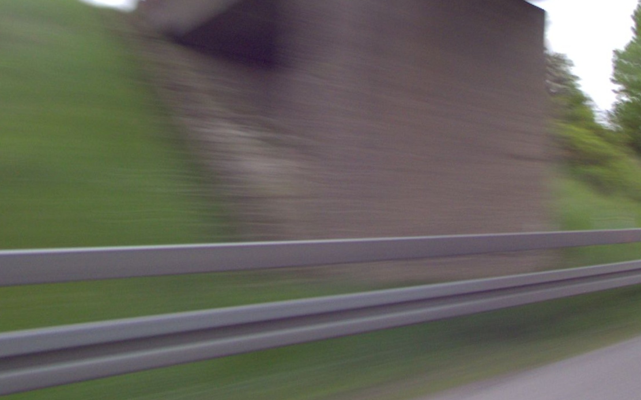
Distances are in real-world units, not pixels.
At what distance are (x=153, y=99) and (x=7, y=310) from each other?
696 cm

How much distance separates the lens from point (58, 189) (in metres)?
7.72

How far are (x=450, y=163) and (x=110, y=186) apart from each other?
200 inches

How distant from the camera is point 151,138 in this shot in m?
9.91

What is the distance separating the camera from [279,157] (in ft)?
39.2

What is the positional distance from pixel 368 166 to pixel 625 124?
23.2 meters

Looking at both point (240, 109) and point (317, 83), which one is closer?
point (317, 83)

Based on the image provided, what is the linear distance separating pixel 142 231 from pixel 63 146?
2.27 metres

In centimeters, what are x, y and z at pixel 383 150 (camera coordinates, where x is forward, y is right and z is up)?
(839, 93, 70)

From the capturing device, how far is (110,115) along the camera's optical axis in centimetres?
1024

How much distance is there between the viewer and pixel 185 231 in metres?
7.33

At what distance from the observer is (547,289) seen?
6045 mm

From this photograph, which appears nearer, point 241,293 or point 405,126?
point 241,293

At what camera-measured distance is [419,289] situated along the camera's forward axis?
27.0ft

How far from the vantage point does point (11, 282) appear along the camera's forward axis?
3.42 m

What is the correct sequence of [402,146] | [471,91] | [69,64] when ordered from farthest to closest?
[69,64] → [471,91] → [402,146]

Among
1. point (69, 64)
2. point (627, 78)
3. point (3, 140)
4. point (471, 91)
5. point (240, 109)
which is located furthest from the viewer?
point (627, 78)

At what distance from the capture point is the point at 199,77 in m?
14.6

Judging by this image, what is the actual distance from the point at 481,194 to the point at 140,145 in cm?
567

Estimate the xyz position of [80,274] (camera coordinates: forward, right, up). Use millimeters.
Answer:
(3607, -1423, -435)

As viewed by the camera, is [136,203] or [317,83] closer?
[136,203]

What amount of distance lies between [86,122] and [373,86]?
15.6 ft

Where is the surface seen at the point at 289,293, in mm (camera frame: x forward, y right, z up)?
(6990, -361, -1091)
